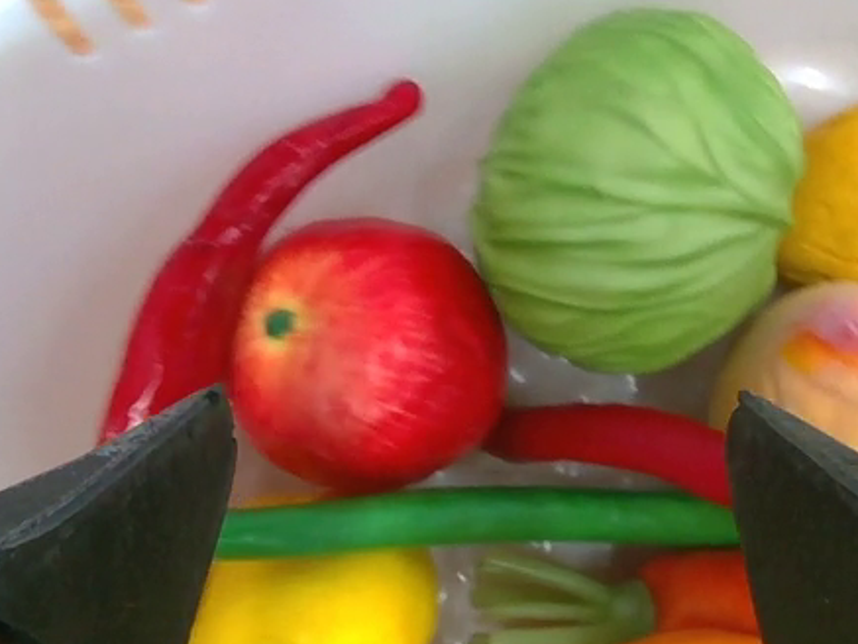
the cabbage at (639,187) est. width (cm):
8.0
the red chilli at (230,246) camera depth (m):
0.205
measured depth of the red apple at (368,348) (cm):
20.7
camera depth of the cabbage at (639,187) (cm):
19.7
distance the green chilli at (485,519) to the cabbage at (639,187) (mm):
95
